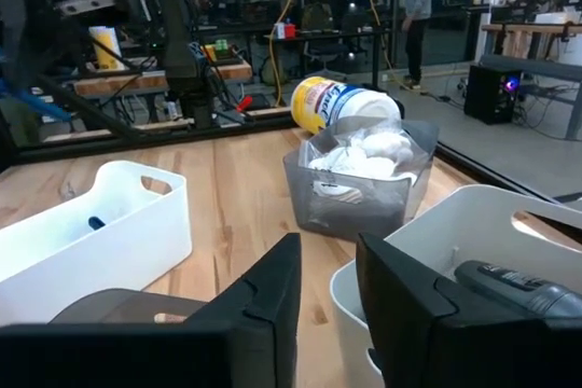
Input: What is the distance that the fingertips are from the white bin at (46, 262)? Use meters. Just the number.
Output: 0.239
